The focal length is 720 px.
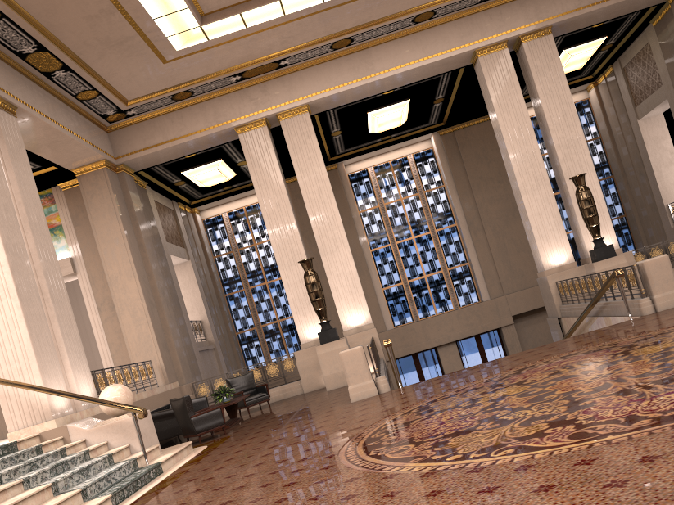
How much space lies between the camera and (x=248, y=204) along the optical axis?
24.3 meters

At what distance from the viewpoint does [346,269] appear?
54.5 feet

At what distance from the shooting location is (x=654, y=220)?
2192 centimetres

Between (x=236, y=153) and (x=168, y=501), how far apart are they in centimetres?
1376

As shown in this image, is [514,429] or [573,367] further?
[573,367]

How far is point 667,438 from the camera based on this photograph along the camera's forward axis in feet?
13.2

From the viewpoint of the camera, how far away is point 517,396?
707 cm

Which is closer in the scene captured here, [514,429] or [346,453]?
[514,429]

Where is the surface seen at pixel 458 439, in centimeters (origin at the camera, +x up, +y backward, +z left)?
(-153, -579, -99)

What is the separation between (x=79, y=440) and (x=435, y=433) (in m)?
5.82

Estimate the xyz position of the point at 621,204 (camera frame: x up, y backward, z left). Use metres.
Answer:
(1.55, -23.66, -9.24)

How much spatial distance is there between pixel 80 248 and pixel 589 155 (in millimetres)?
11918

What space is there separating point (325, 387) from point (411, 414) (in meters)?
8.23

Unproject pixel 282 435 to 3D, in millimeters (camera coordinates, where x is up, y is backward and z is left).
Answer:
(-2470, -9597, 742)

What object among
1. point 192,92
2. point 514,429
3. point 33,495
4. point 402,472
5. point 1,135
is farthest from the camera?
point 192,92

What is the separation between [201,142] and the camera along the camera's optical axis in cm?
1729

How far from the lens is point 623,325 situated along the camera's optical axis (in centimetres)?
1054

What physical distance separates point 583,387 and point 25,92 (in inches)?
427

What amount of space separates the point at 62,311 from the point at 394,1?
29.9ft

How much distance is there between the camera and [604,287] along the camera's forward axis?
11694 millimetres

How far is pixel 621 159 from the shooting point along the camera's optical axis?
23.1 m

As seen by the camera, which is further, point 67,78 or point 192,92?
point 192,92

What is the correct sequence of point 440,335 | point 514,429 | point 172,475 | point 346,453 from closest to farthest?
point 514,429 → point 346,453 → point 172,475 → point 440,335
